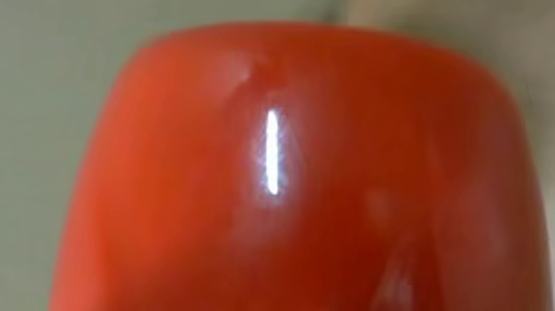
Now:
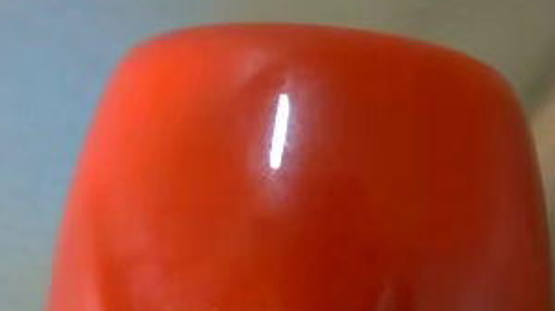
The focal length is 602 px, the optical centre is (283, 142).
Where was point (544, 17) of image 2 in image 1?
out of view
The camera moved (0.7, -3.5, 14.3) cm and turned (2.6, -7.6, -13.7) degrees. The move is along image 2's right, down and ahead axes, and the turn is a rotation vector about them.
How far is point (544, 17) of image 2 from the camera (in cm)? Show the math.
In image 1: out of view, so can't triangulate
Estimated depth ≈ 19.7 cm
